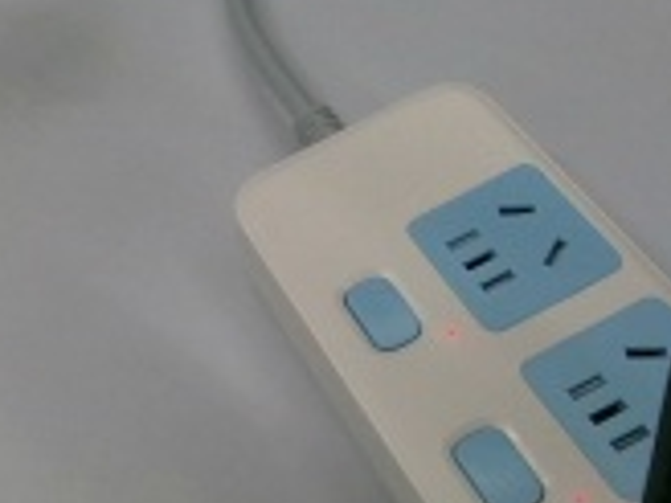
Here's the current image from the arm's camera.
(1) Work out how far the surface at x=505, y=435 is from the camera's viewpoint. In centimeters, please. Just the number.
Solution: 19.0
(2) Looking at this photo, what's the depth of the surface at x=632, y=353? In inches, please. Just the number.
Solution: 7.8
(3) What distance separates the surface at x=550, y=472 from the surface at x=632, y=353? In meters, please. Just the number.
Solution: 0.031
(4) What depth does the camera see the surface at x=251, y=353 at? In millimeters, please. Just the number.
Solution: 230
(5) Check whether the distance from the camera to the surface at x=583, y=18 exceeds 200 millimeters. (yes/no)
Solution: yes
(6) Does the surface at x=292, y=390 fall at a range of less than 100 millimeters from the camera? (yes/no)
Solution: no
